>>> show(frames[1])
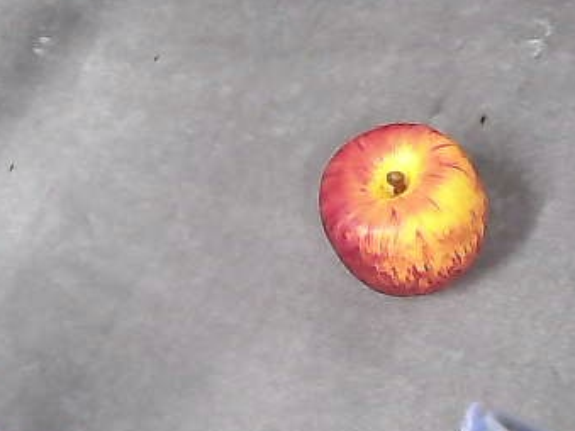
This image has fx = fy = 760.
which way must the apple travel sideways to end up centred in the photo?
Left
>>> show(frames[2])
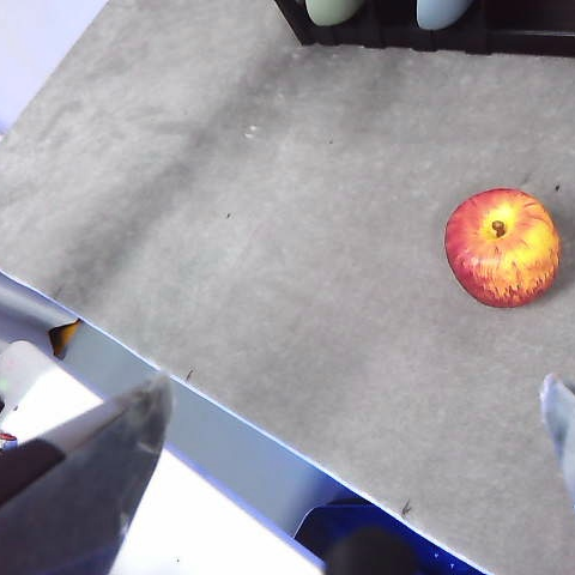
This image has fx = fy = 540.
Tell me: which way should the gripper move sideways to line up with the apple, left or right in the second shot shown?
Right
